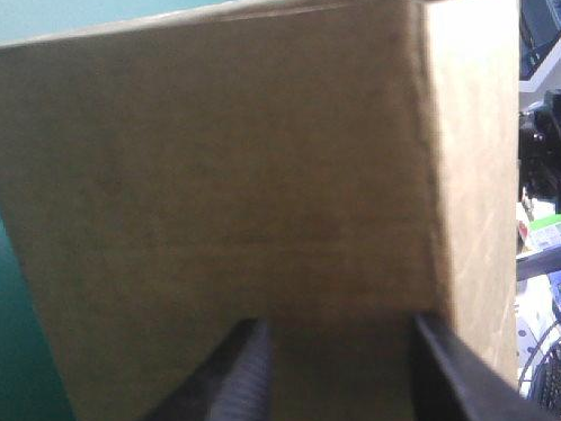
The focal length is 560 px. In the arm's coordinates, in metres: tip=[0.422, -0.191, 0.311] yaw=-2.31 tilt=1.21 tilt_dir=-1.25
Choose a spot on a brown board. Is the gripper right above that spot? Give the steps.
Brown board: pixel (225, 171)
Where the gripper would land: (341, 355)
Gap right in the picture: about -0.037 m
Gap up in the picture: about 0.029 m
Picture right, in the arm's axes = (cos(yaw), sin(yaw)) = (cos(-2.31), sin(-2.31)) = (-0.674, -0.739)
Picture up, in the arm's axes = (-sin(yaw), cos(yaw)) = (0.739, -0.674)
Move = gap right * picture right + gap up * picture up = -0.037 * (-0.674, -0.739) + 0.029 * (0.739, -0.674) = (0.046, 0.008) m
Target = tip + move = (0.422, -0.191) + (0.046, 0.008) = (0.468, -0.183) m
Length of the move = sqrt(0.046^2 + 0.008^2) = 0.047 m
Lined up (within 0.02 m)? 0.047 >= 0.02, so no
